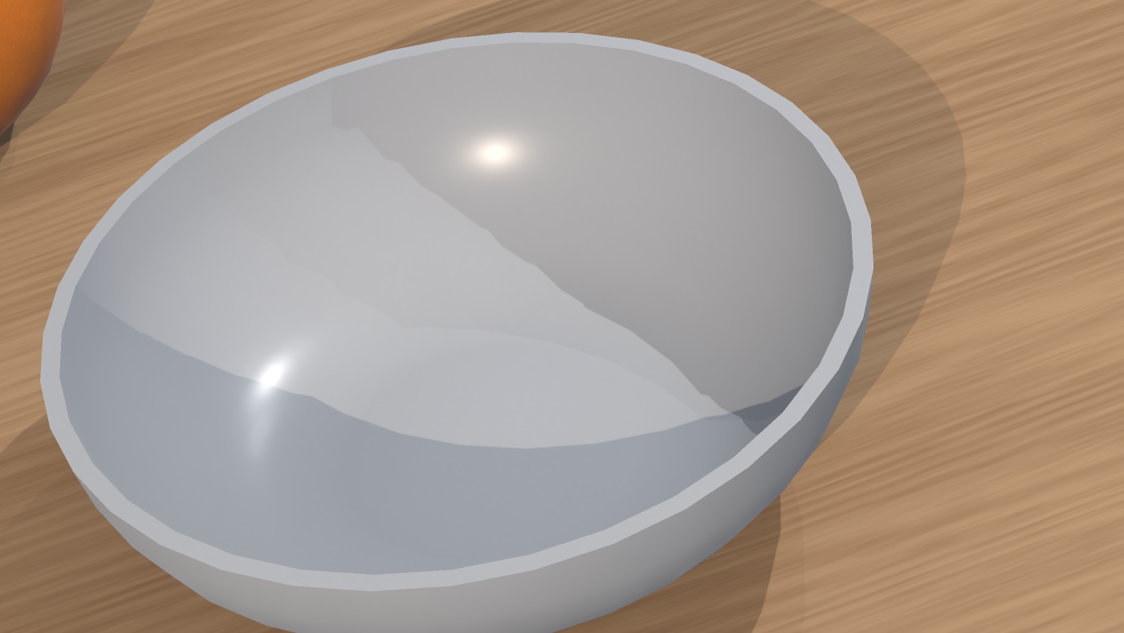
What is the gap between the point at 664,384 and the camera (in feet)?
1.358

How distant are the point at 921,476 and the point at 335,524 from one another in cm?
9.3

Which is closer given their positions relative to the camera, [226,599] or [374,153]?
[226,599]

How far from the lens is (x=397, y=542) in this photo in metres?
0.396

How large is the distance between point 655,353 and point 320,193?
6.6 centimetres

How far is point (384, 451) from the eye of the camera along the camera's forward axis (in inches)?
16.23

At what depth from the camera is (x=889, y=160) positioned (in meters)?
0.456

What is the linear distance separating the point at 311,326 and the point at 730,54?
108 mm

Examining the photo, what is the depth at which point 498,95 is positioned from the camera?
0.436 metres

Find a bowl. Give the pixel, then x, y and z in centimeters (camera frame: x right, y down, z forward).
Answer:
[463, 334], at (-1.7, 0.3, 43.1)

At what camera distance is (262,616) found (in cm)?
35.5

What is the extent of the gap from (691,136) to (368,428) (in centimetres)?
7.3

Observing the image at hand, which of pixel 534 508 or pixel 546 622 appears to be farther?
pixel 534 508

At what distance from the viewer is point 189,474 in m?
0.401

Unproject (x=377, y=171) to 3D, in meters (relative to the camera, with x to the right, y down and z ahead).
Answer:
(-0.032, -0.025, 0.438)

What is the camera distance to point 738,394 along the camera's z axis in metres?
0.404

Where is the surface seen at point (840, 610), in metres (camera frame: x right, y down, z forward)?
(0.042, 0.044, 0.377)

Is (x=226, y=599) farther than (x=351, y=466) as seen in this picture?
No
